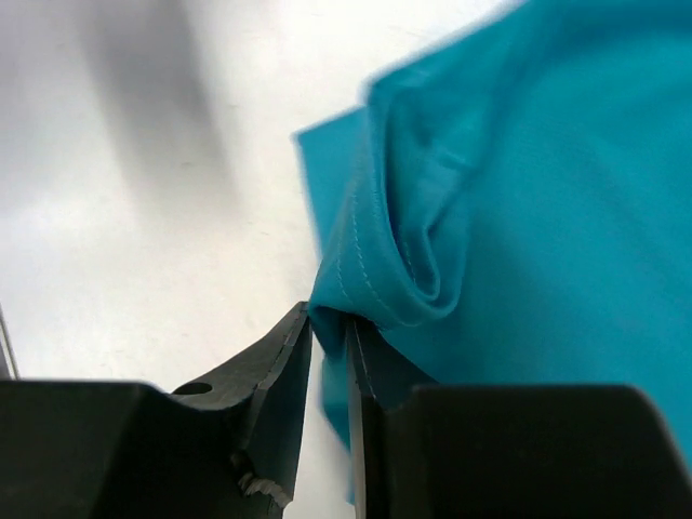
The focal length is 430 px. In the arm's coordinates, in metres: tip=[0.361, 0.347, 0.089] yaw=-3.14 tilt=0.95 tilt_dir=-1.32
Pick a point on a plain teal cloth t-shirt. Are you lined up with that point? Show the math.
Plain teal cloth t-shirt: pixel (503, 194)
Spot straight below the gripper: (328, 313)
Error right in the picture: about 0.059 m
Error up in the picture: about 0.047 m
Picture right, in the arm's axes = (cos(yaw), sin(yaw)) = (cos(-3.14), sin(-3.14)) = (-1.000, -0.002)
Picture up, in the arm's axes = (-sin(yaw), cos(yaw)) = (0.002, -1.000)
Move = error right * picture right + error up * picture up = 0.059 * (-1.000, -0.002) + 0.047 * (0.002, -1.000) = (-0.059, -0.047) m
Goal = tip + move = (0.361, 0.347) + (-0.059, -0.047) = (0.302, 0.300) m
Length of the move = sqrt((-0.059)^2 + (-0.047)^2) = 0.075 m
Lined up (within 0.02 m)? 0.075 >= 0.02, so no
